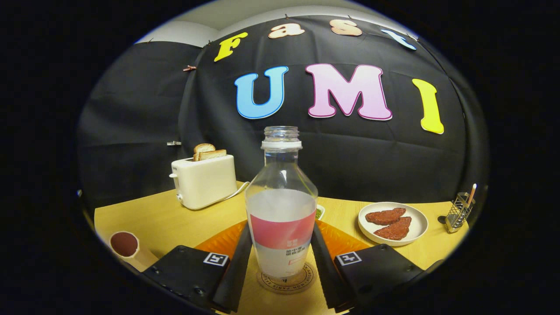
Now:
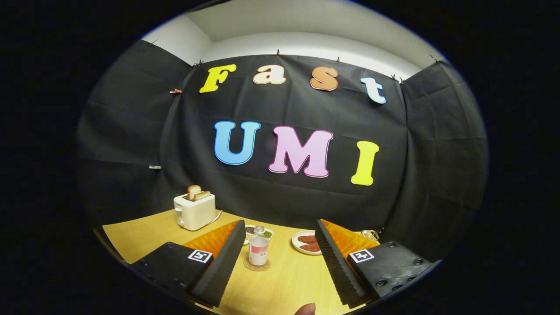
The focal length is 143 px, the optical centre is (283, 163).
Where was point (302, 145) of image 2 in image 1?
[347, 80]
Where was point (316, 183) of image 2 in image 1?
[378, 130]
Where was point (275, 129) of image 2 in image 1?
[308, 68]
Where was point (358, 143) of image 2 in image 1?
[414, 81]
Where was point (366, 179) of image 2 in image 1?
[437, 126]
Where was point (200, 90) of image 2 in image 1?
[215, 59]
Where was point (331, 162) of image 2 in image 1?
[391, 100]
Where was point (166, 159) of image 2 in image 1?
[186, 134]
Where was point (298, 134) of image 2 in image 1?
[339, 70]
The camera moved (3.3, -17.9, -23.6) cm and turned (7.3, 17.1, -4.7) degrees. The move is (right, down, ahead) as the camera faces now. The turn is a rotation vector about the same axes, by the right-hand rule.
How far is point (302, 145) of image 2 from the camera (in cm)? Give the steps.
Match in image 1: (347, 80)
Lens distortion: too large to triangulate
Estimated depth ≈ 76.8 cm
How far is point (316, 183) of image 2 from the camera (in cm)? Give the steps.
Match in image 1: (378, 130)
Lens distortion: too large to triangulate
Estimated depth ≈ 75.3 cm
